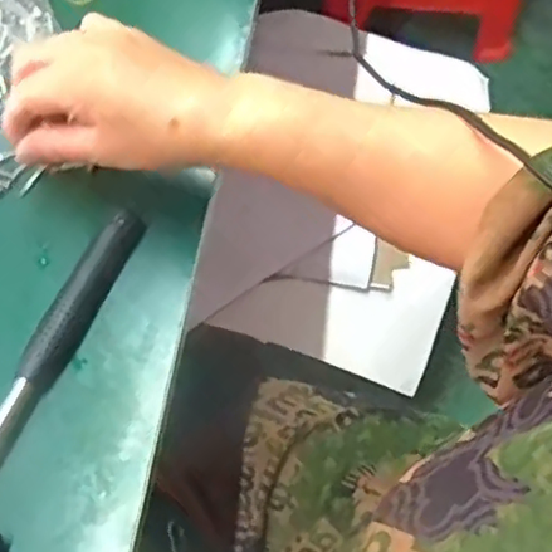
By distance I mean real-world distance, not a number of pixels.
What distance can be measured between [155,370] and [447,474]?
20.5cm

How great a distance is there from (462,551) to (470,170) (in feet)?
0.72

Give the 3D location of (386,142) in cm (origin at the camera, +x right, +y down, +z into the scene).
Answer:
(6.0, -7.1, 41.9)

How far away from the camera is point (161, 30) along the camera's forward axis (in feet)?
2.76

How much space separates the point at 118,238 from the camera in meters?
0.47

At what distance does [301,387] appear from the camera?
2.117 feet

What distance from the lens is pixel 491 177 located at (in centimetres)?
41.2

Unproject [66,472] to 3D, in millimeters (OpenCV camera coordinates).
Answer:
(-124, 116, 403)

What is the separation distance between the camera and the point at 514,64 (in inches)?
62.75

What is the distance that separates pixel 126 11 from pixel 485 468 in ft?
2.27

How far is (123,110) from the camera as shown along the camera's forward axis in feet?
1.35

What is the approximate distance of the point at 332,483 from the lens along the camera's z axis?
22.28 inches

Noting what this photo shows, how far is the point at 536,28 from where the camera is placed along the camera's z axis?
5.392 feet

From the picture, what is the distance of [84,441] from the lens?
413 millimetres

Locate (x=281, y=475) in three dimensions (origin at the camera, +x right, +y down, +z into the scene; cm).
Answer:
(0.4, 16.9, 58.7)

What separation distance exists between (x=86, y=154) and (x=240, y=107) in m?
0.10
